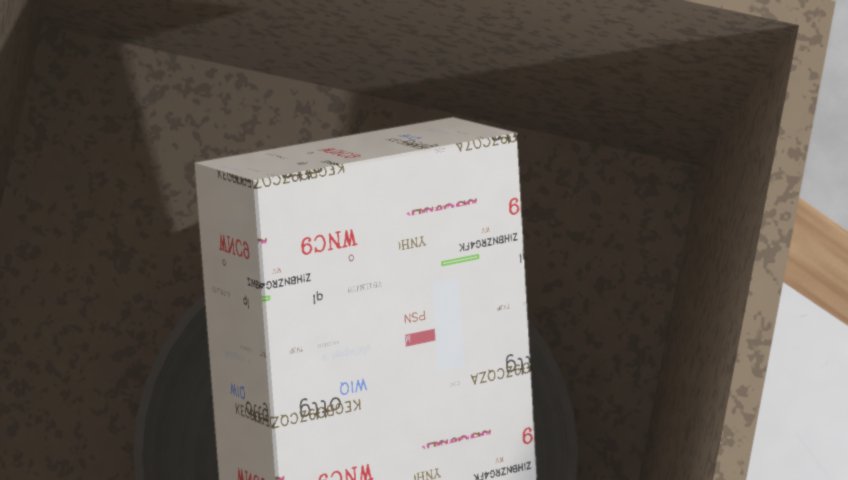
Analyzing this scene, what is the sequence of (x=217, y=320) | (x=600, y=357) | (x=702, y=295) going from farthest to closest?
(x=600, y=357)
(x=702, y=295)
(x=217, y=320)

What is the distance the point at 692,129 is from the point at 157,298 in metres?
0.198

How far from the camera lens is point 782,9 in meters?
1.136

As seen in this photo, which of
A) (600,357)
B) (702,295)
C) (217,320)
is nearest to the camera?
(217,320)

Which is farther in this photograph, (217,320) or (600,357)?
(600,357)

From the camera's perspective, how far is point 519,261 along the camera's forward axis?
113.2 centimetres

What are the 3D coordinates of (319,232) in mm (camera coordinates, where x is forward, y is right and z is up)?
(1094, -30, 2)

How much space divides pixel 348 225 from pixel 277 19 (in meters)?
0.179

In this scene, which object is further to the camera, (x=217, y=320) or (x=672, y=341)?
(x=672, y=341)

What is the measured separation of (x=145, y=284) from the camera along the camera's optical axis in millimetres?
1328

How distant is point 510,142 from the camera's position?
1124 millimetres

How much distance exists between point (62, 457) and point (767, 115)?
0.979ft

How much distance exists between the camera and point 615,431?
133.0 centimetres

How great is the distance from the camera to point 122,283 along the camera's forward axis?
1.327m

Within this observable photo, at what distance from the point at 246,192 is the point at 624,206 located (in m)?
0.287

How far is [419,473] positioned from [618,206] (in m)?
0.244

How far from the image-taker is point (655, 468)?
4.194 ft

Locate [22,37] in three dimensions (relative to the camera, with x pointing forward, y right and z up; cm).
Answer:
(127.3, -13.6, 6.9)

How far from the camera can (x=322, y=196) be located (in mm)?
1093

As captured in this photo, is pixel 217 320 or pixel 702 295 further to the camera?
pixel 702 295

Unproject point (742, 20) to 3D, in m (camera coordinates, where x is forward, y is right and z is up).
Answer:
(1.144, 0.097, 0.067)

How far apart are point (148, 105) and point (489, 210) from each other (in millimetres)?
249

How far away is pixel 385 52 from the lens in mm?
1277
